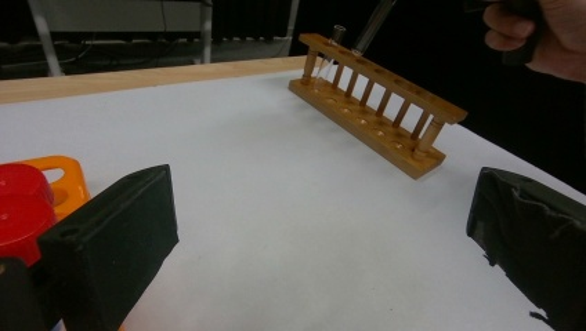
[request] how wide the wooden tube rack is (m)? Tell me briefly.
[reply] Roughly 0.089 m.
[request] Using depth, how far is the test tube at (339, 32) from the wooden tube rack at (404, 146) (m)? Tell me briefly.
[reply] ~0.172 m
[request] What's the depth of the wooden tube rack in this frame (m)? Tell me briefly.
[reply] Around 0.378 m.
